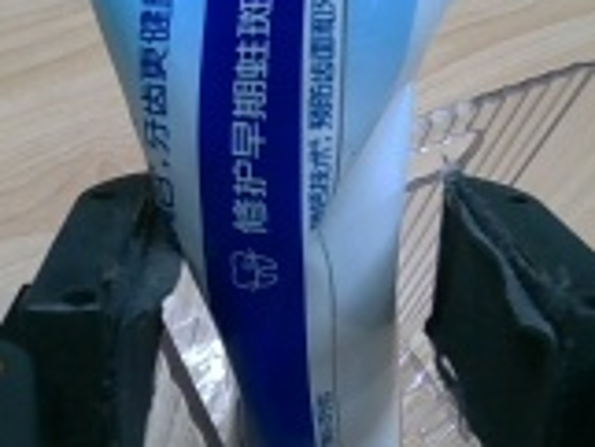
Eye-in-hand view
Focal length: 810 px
Seen from the camera, point (x=541, y=46) lies further off than point (x=256, y=408) by about 26.7cm.
Point (x=367, y=197) appears at a camera distance of 7.5cm.
Going straight from point (x=367, y=197) to point (x=352, y=101) covers 1.0cm.
The distance between the lens and point (x=352, y=101) is 7.0cm.
The range from the camera to point (x=497, y=267) is 8.6cm.
Point (x=9, y=94) sits 26.9cm from the camera.
